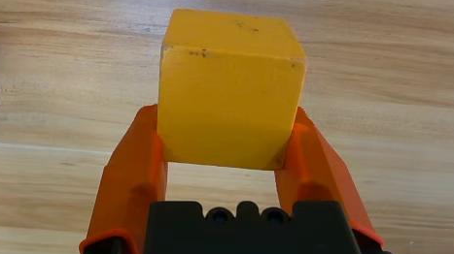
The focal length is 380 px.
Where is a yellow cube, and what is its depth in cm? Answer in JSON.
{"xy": [233, 69], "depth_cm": 11.2}
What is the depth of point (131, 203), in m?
0.10
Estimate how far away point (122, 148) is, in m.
0.12
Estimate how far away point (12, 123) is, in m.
0.28
